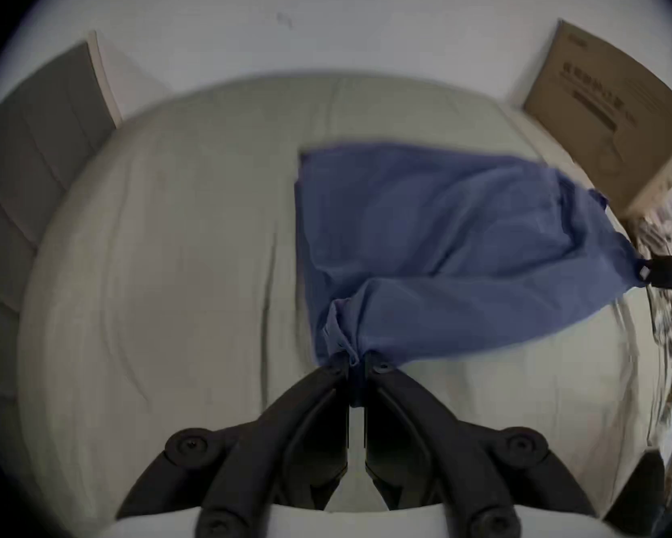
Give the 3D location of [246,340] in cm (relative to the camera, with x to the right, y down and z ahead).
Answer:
(-6.5, 5.2, 15.4)

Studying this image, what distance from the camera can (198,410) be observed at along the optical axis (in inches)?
4.99

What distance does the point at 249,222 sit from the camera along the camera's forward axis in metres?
0.204

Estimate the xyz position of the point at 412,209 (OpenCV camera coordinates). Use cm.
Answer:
(7.6, -5.9, 21.5)

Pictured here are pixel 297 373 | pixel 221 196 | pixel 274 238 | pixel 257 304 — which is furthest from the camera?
pixel 221 196

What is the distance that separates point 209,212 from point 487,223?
0.297 m

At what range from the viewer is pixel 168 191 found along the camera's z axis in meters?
0.227

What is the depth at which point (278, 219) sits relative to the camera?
0.206m

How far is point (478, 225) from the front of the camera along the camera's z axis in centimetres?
20.9

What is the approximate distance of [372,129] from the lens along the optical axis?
0.954ft

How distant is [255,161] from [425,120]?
294mm

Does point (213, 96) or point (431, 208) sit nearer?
point (431, 208)

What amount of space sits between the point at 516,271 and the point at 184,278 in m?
0.319

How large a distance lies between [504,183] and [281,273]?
309 mm

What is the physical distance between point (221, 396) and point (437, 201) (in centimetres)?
26.3

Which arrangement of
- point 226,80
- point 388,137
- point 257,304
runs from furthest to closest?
point 226,80, point 388,137, point 257,304

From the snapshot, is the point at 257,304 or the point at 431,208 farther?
the point at 431,208

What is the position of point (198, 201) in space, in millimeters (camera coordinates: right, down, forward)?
(-153, -72, 218)

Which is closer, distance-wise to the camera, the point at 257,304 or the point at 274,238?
the point at 257,304

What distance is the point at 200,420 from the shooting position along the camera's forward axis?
123 millimetres

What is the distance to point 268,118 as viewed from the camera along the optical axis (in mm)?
306

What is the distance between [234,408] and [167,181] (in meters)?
0.281

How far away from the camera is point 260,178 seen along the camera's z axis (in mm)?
233
